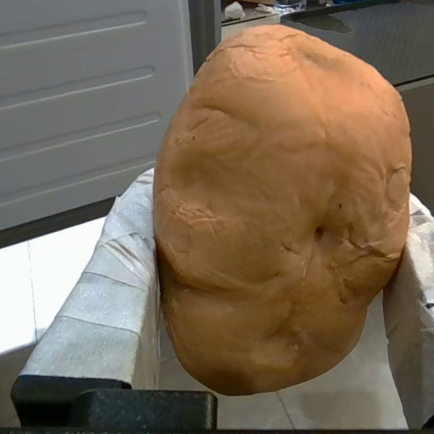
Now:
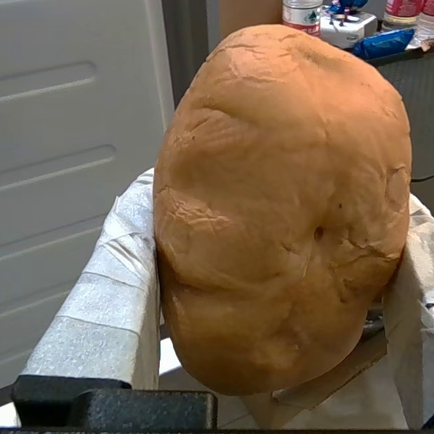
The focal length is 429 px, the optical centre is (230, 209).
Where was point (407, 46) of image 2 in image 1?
out of view
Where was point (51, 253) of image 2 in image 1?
[97, 94]
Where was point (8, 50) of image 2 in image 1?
out of view
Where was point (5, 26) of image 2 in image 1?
out of view
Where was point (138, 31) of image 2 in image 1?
out of view
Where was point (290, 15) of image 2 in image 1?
out of view
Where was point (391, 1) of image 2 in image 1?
out of view
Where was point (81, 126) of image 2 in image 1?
out of view
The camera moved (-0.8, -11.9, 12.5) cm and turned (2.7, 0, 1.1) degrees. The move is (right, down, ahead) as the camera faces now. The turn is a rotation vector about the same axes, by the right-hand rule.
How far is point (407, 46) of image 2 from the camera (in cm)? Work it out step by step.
Match in image 1: out of view, so can't triangulate
Estimated depth ~ 80.0 cm
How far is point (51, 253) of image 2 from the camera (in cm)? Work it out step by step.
Match in image 1: (97, 94)
Lens distortion: small
Corrected for the turn = (97, 94) rotated by (-2.7, 0, -1.1) degrees = (97, 118)
Shift in y = 118 - 253 = -135 px
Pixels from centre = 118 - 209 = -91 px
Depth = (focal length * move down - pixels from centre * move ahead) / shift = (429 * (-11.9) - (-91) * 12.5) / (-135) = (-5105.1 - (-1137.5)) / (-135) = -3967.6 / (-135) = 29.4 cm
